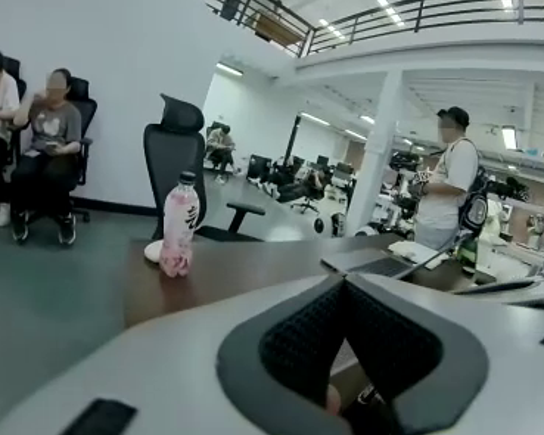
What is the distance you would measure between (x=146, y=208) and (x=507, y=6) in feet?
15.130

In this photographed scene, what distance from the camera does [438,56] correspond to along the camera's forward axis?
1.450 metres

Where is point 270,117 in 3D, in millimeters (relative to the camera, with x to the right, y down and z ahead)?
(-119, -2299, 4908)

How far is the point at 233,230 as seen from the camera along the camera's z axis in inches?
58.67

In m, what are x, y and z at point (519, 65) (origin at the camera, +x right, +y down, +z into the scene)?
(2.041, -1.223, 0.817)

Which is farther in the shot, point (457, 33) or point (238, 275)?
point (457, 33)

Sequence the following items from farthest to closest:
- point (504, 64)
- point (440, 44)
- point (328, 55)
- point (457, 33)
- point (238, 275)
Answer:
1. point (328, 55)
2. point (440, 44)
3. point (457, 33)
4. point (504, 64)
5. point (238, 275)

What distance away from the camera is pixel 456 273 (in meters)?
0.702

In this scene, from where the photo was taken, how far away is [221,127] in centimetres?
429.2

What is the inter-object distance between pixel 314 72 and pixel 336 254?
353.0 centimetres

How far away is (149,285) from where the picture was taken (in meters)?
0.440

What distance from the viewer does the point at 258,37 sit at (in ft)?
10.526

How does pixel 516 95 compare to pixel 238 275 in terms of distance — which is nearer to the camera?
pixel 238 275

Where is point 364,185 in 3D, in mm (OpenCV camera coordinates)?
(1049, -351, 2375)

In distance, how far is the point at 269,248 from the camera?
0.720m

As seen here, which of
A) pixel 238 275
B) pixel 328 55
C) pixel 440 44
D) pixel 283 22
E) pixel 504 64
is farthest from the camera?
pixel 283 22

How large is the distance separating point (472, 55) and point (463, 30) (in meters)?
0.315

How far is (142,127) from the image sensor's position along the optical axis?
1.946m

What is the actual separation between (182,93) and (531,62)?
3.275 meters

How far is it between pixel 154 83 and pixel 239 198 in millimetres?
2457

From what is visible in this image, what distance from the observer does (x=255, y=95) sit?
4540 mm

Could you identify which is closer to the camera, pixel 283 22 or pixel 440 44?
pixel 440 44

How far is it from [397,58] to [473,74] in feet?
3.113
